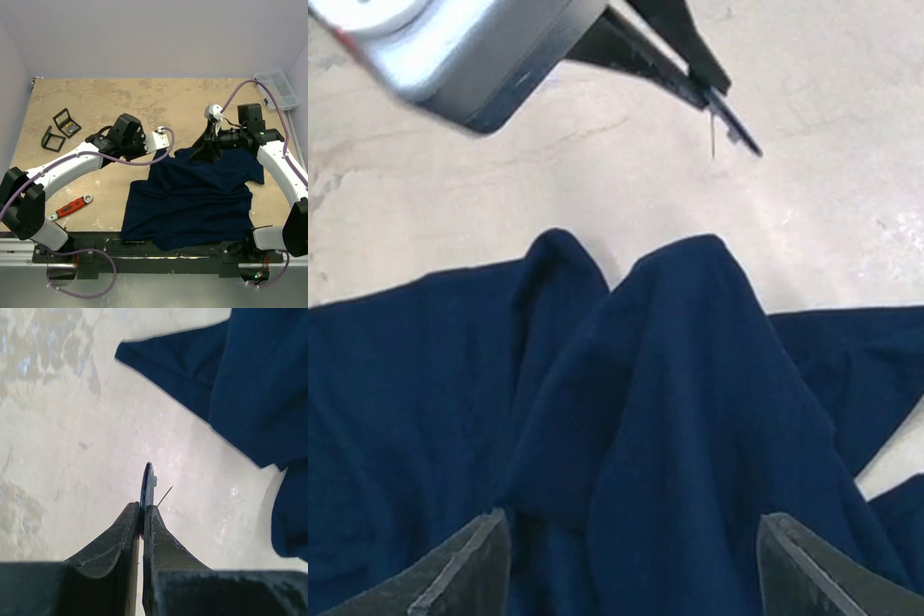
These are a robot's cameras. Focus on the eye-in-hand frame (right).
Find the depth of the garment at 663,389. 10 in
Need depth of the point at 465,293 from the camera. 16 in
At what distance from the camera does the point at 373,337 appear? 16 in
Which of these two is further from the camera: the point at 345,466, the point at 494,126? The point at 345,466
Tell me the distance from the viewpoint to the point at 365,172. 19 in
